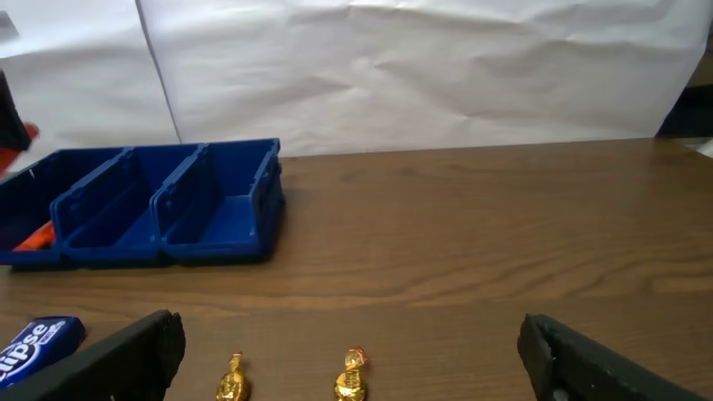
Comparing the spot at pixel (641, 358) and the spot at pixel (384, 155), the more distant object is the spot at pixel (384, 155).
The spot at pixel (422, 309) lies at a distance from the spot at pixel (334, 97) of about 37.3 cm.
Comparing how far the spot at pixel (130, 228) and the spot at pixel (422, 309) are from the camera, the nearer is the spot at pixel (422, 309).
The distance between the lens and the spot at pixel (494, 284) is 34.0 cm.
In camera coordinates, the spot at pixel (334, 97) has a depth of 57.2 cm.
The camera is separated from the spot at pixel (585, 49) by 52.8 cm.
